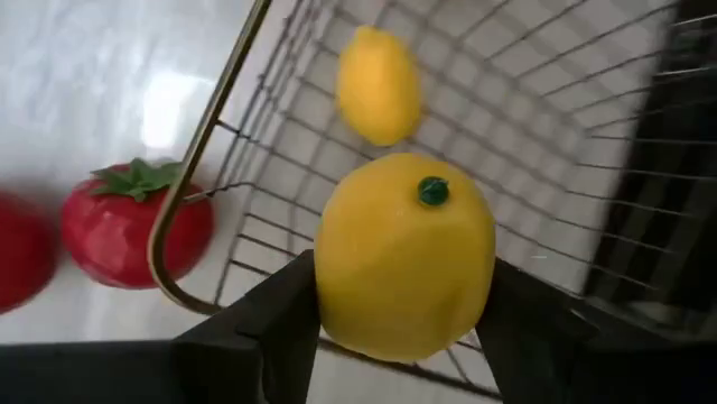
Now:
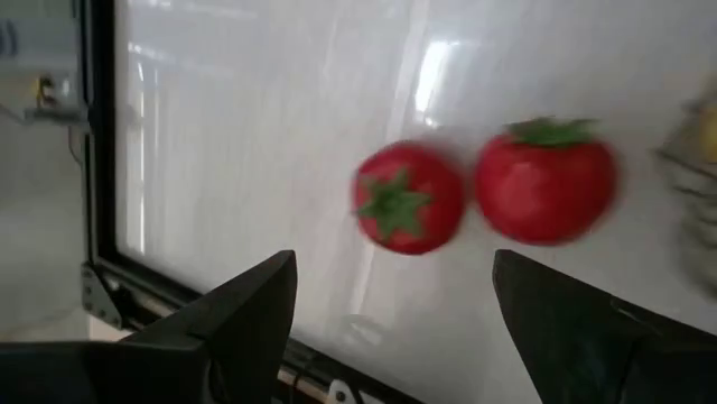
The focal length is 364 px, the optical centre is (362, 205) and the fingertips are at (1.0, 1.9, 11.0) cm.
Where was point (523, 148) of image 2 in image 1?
[109, 199]
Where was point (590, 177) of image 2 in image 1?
[186, 221]
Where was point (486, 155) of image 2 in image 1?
[73, 205]
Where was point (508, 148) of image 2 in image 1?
[92, 199]
